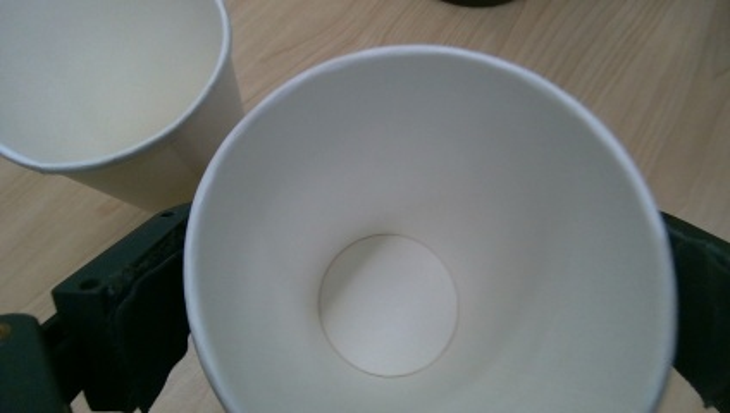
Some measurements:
Depth-wise, which is further back, point (448, 250) or point (679, 190)? -> point (679, 190)
Tell me: point (250, 169) or point (434, 214), which is nearer the camera? -> point (250, 169)
What distance separates the cup seen at (431, 250) from the camera? (Unit: centimetres) -> 13.2
Compared with point (362, 64), is point (472, 31) farther from the camera? Reply YES or NO. -> YES
Find the distance between point (107, 233) and the camera. (Unit: centimetres) -> 17.5
